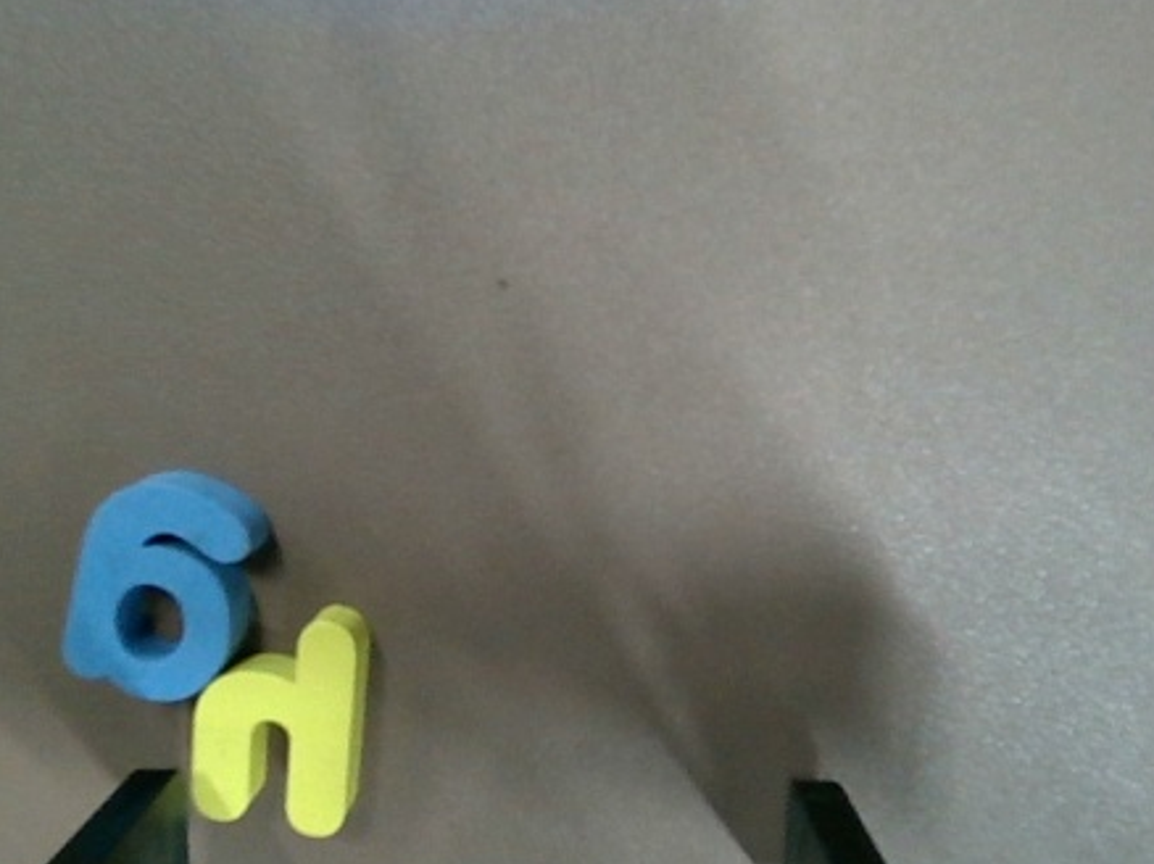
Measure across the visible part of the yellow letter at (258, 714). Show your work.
Real size ≈ 2.3 cm
Endpoints: (197, 709), (362, 725)
Size in the image = √((362 - 197)² + (725 - 709)²) = 166 px
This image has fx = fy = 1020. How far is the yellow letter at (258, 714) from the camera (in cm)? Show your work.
Distance from the camera = focal length × real size / size in the image = 1020 × 2.3 / 166 = 14.1 cm
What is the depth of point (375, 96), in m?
0.131
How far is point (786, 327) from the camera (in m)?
0.132
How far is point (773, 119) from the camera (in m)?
0.127
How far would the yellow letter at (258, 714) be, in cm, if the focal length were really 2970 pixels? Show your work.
Distance from the camera = focal length × real size / size in the image = 2970 × 2.3 / 166 = 41.2 cm
